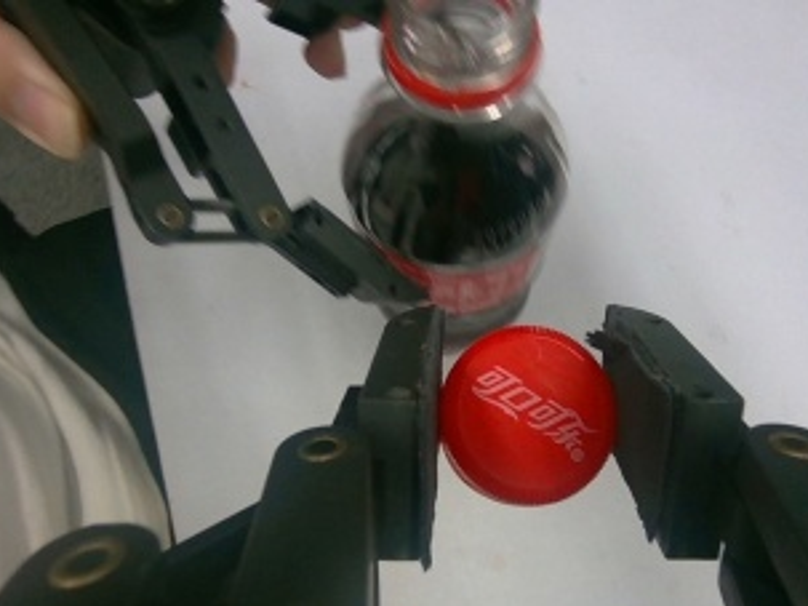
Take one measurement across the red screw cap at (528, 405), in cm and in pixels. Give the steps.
Physical size ≈ 2.7 cm
Edges: (528, 327), (528, 505)
Size in pixels = 505 − 327 = 178 px
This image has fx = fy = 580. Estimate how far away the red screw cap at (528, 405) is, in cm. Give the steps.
Depth = focal length × physical size / size in pixels = 580 × 2.7 / 178 = 8.8 cm
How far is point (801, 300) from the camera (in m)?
0.296
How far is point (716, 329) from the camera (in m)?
0.291
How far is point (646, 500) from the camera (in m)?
0.082
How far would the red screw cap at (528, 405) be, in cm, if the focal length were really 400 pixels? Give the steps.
Depth = focal length × physical size / size in pixels = 400 × 2.7 / 178 = 6.1 cm
